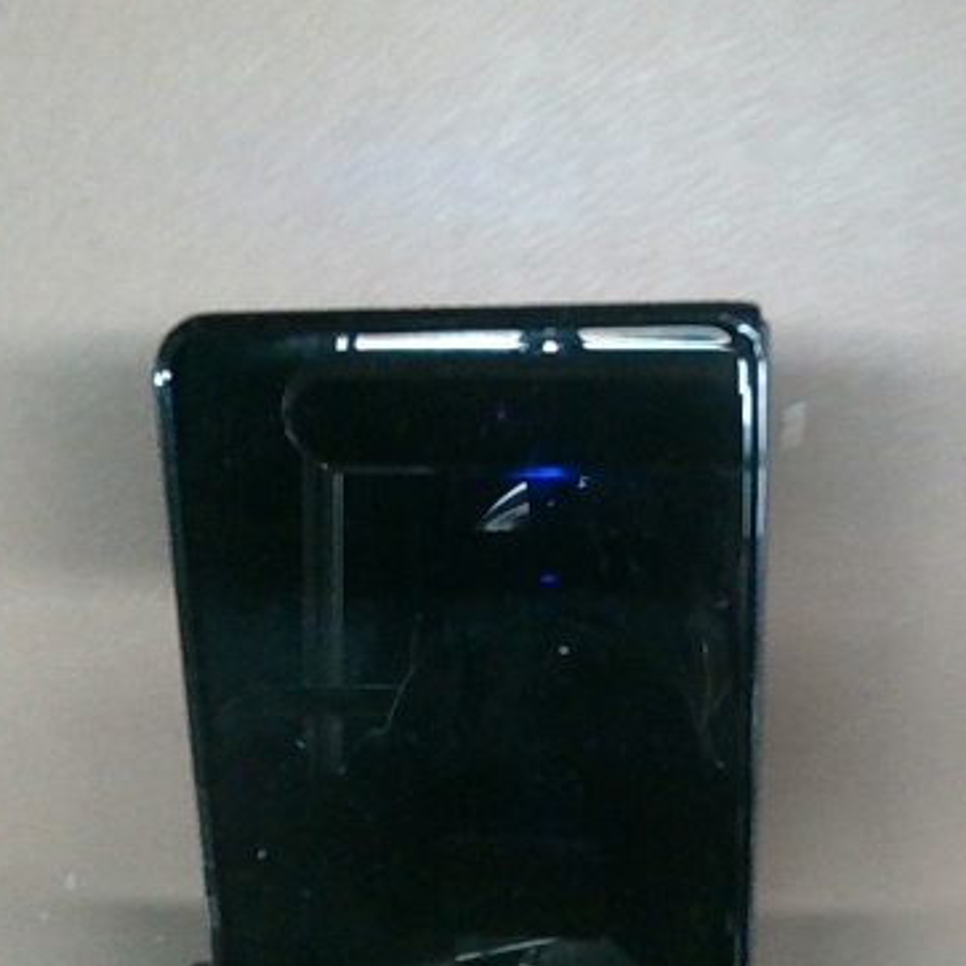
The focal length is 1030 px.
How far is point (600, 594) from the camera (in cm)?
11.9
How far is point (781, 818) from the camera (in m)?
0.153
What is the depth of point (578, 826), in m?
0.126
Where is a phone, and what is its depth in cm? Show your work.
Pixel: (469, 530)
Edge pixels: (198, 786), (754, 786)
Span in the image = 754 − 198 = 556 px
Physical span ≈ 6.9 cm
Depth = focal length × physical span / span in the image = 1030 × 6.9 / 556 = 12.8 cm
